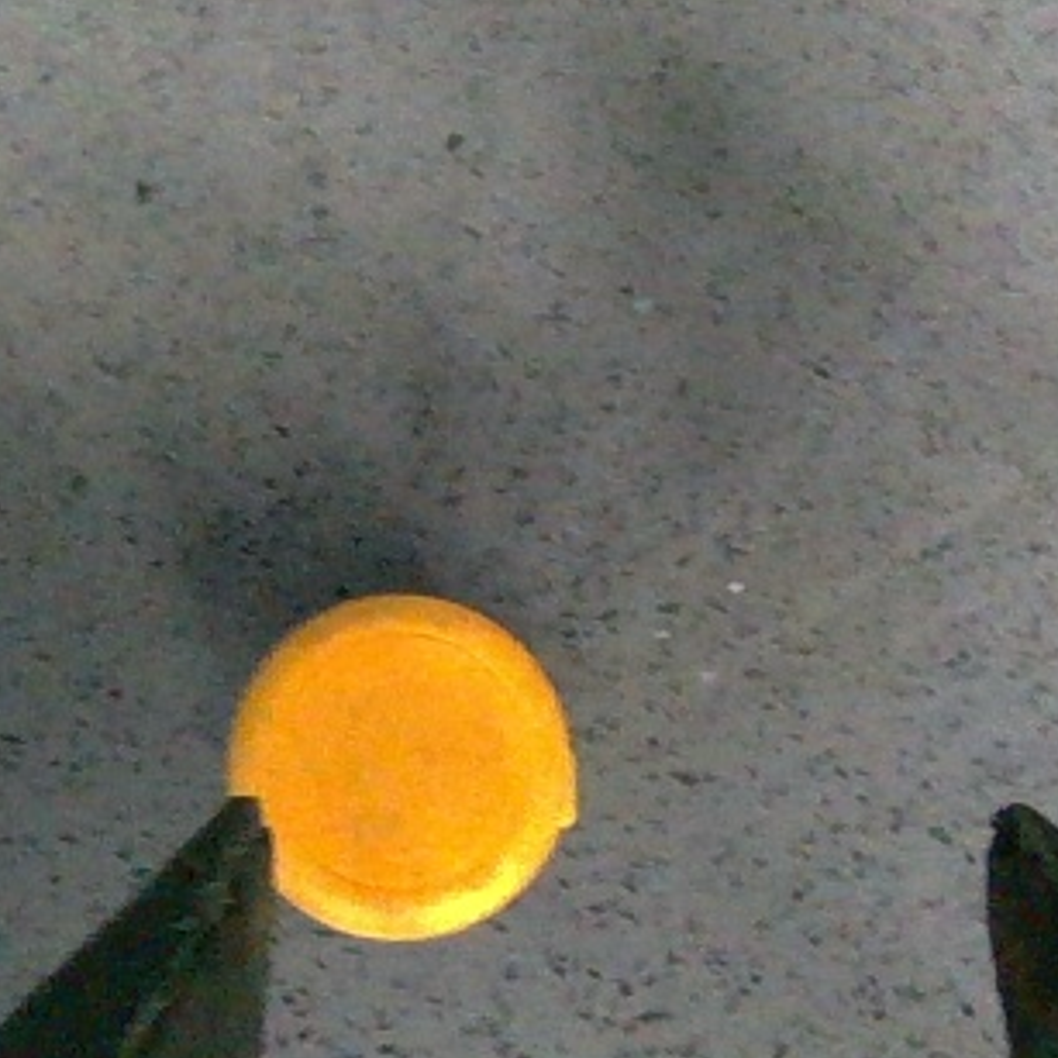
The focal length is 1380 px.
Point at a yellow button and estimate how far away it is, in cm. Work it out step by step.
Position in the image: (404, 759)
Edges: (335, 608), (476, 922)
Apparent span = sqrt((476 - 335)^2 + (922 - 608)^2) = 344 px
Real span: about 3.6 cm
Depth = focal length * real span / apparent span = 1380 * 3.6 / 344 = 14.4 cm
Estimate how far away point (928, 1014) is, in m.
0.214
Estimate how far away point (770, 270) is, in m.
0.246
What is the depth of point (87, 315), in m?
0.229
